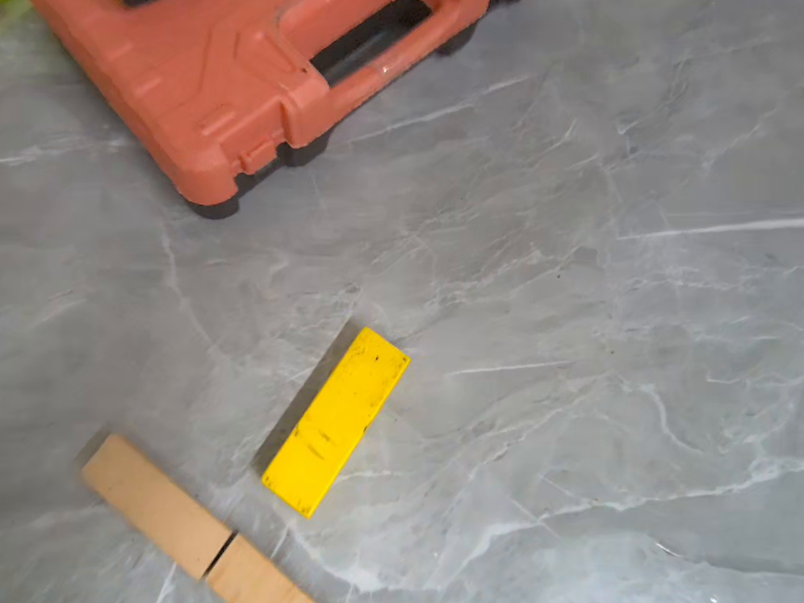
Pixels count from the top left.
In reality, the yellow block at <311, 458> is 30 millimetres wide.
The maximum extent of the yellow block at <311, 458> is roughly 90 millimetres.
